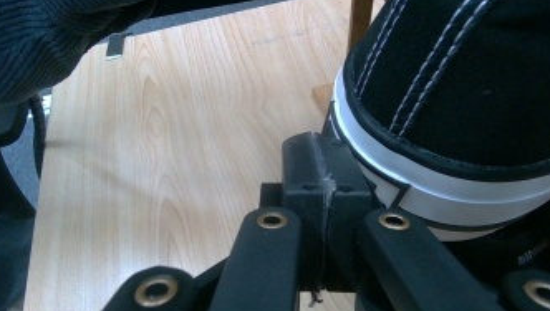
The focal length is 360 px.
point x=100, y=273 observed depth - 30.9cm
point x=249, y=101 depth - 41.3cm
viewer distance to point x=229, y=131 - 39.0cm
